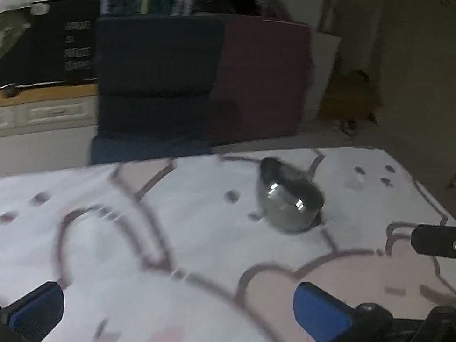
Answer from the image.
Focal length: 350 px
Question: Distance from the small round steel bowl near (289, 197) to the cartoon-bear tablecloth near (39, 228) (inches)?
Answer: 12.2

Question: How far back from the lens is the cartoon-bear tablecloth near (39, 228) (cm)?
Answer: 39.7

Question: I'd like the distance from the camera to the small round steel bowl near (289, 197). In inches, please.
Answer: 16.8

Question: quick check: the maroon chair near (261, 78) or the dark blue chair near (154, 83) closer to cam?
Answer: dark blue chair

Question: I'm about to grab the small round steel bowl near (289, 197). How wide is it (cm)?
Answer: 9.0

